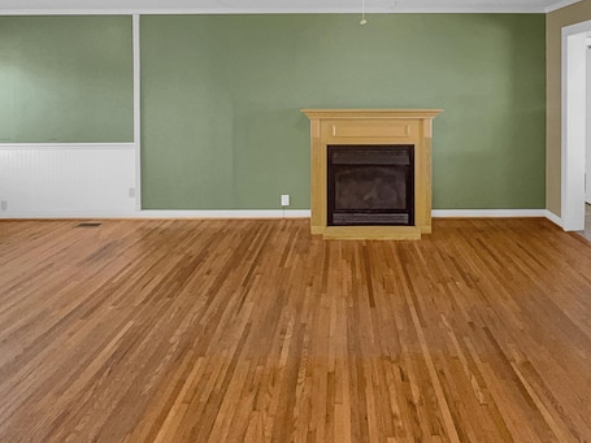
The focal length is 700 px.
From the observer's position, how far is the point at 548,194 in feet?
23.7

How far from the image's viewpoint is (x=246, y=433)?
8.80 ft

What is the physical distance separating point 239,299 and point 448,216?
3.57 m

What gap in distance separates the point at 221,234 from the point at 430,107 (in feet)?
8.40

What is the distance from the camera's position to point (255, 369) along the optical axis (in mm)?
3330

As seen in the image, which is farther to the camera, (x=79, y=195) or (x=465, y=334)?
(x=79, y=195)

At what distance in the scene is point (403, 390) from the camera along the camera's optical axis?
3031 millimetres

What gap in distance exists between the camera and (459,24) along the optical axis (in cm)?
716

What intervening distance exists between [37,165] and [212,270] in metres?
3.33

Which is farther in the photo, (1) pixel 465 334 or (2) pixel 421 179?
(2) pixel 421 179

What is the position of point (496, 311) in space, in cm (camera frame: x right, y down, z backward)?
(121, 54, -413)

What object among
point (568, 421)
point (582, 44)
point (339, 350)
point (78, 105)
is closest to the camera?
point (568, 421)

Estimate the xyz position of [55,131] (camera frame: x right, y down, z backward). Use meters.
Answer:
(-2.56, -0.96, -7.61)

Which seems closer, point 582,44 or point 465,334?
point 465,334

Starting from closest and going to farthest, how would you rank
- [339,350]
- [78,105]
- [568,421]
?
[568,421]
[339,350]
[78,105]

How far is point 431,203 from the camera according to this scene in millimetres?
7181

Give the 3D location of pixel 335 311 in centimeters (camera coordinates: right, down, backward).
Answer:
(25, 54, -423)

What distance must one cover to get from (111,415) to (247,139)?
191 inches

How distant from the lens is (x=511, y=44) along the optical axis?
714 cm

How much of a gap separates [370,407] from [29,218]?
5848 millimetres

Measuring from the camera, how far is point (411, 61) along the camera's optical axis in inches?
285

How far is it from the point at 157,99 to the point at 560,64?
4143mm

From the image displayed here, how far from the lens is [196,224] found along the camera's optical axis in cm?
730
